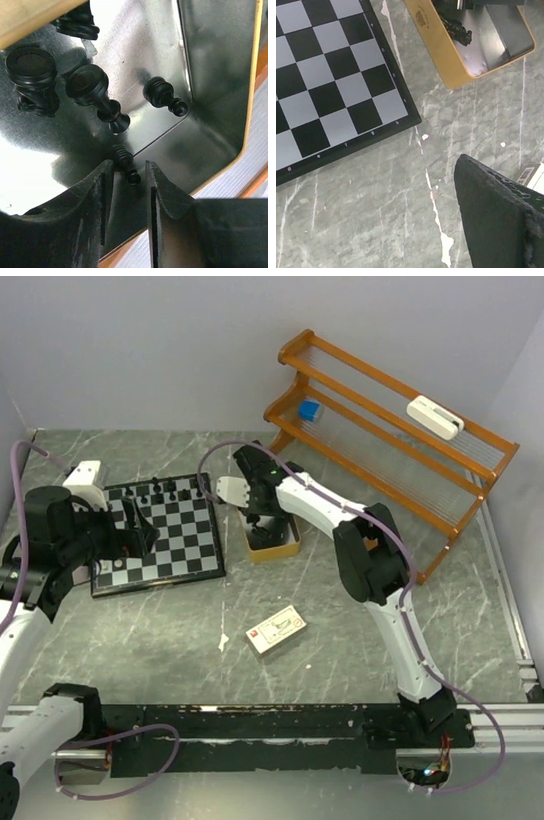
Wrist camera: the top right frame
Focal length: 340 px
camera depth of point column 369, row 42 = 37.6 cm.
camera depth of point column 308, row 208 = 34.1 cm.
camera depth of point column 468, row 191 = 13.2 cm.
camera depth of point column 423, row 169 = 40.2 cm.
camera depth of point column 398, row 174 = 38.7 cm.
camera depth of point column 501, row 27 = 46.7 cm.
